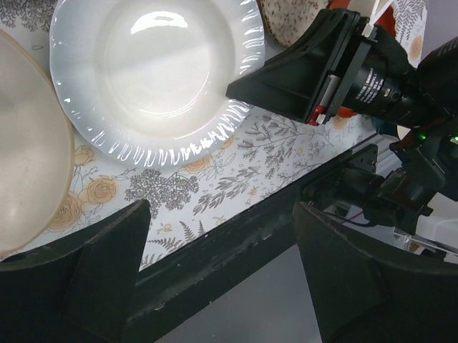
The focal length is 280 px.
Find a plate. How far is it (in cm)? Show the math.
Location: (144, 69)
Edge pixels: (54, 83), (227, 83)
Apparent span = 227 - 54 = 173 px
Actual span ≈ 15.6 cm
Depth = focal length · actual span / apparent span = 280 · 15.6 / 173 = 25.2 cm
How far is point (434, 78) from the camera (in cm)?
22.8
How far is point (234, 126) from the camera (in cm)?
29.1
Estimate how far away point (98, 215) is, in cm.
28.1
